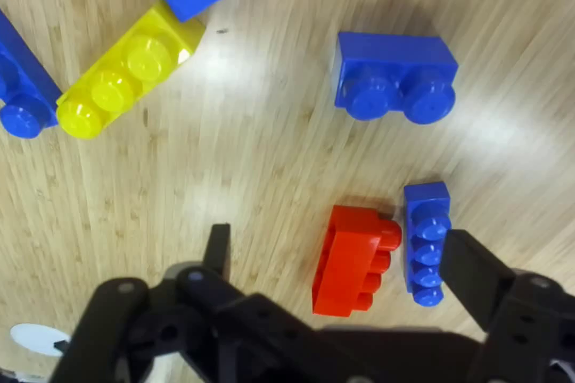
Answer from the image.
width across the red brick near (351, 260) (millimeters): 58
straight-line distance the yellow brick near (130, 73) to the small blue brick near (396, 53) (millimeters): 148
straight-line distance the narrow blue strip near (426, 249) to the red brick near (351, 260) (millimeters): 61
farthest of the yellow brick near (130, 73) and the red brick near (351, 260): red brick
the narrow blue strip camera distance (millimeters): 312
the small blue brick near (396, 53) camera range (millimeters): 216
